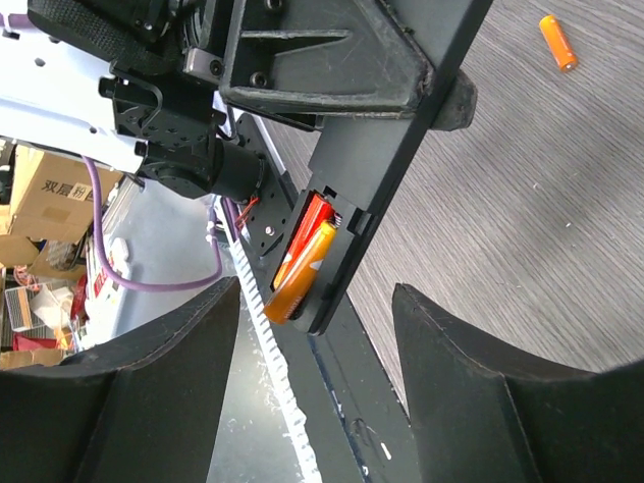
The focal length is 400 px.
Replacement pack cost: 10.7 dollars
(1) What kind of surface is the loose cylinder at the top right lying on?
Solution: A grey wood-grain surface
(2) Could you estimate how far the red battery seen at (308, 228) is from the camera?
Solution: 14.9 cm.
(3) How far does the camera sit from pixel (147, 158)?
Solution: 35.2 cm.
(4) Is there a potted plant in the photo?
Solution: No, there is no potted plant in view.
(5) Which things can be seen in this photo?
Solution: Batteries, a black holder, robot arm parts, a purple cable, cardboard boxes
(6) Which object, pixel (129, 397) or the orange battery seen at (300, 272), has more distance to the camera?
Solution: The orange battery seen at (300, 272).
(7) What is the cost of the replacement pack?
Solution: The replacement pack costs 10.7 dollars.
